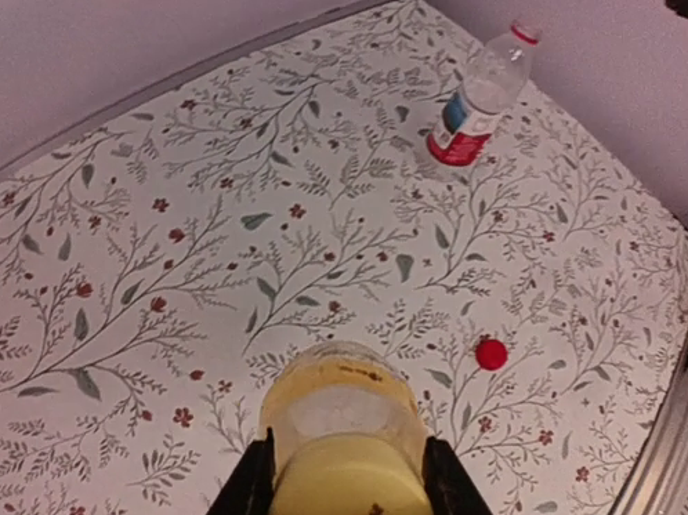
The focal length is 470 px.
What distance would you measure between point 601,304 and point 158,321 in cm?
50.2

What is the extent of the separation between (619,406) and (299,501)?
20.69 inches

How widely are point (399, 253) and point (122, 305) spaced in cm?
28.2

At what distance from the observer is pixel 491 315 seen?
48.3 centimetres

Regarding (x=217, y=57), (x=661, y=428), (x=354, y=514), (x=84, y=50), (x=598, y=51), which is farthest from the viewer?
(x=598, y=51)

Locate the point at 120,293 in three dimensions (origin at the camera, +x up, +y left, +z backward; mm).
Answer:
(-36, 206, -403)

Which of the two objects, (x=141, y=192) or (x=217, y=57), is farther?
(x=217, y=57)

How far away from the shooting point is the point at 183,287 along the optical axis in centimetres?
42.1

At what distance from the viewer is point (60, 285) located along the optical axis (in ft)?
1.281

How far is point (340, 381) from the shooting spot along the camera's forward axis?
11.9 cm

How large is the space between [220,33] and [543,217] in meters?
0.486

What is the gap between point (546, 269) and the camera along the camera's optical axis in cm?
53.0

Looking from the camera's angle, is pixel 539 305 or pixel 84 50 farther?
pixel 539 305

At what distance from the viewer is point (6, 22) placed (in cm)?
31.9

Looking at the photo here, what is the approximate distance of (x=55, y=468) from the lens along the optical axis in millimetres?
318

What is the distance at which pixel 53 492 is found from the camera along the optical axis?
309mm

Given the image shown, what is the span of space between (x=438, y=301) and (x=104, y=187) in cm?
36.8

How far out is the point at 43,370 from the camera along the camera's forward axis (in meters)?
0.352

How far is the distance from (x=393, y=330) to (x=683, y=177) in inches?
23.81

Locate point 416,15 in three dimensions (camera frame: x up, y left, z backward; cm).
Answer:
(41.2, -12.5, -72.7)

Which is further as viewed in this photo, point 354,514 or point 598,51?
point 598,51

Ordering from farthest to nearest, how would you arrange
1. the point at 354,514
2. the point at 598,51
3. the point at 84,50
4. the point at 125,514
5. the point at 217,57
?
the point at 598,51 > the point at 217,57 > the point at 84,50 > the point at 125,514 > the point at 354,514

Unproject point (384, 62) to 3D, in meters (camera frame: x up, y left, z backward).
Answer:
(0.281, -0.059, -0.640)
